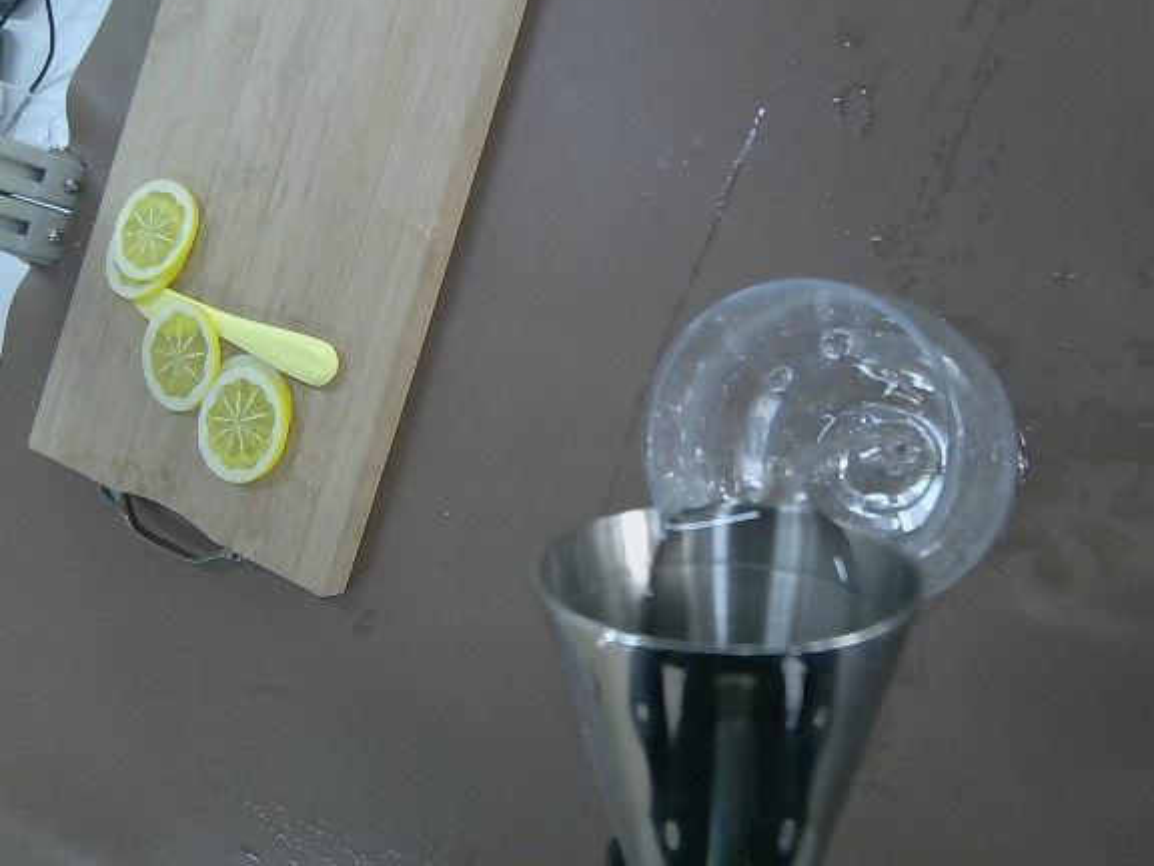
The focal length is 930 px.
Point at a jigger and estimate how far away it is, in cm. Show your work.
Location: (718, 746)
Endpoints: (571, 685), (884, 685)
Size in pixels = 884 - 571 = 313 px
Real size ≈ 5.1 cm
Distance = focal length · real size / size in pixels = 930 · 5.1 / 313 = 15.2 cm
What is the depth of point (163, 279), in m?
0.497
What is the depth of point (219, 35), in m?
0.514
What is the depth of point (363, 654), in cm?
45.2
